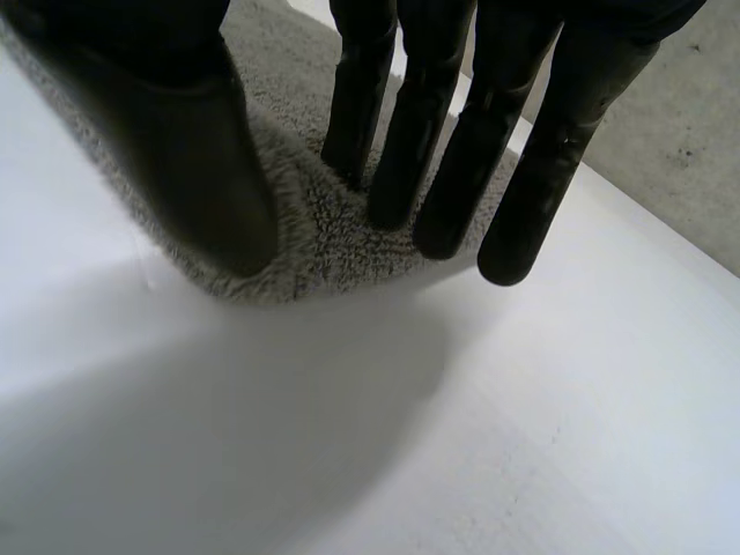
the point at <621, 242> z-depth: 47.7cm
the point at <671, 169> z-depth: 55.8cm
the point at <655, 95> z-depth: 55.1cm
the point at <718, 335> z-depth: 42.8cm
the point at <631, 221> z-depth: 52.6cm
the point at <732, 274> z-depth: 53.9cm
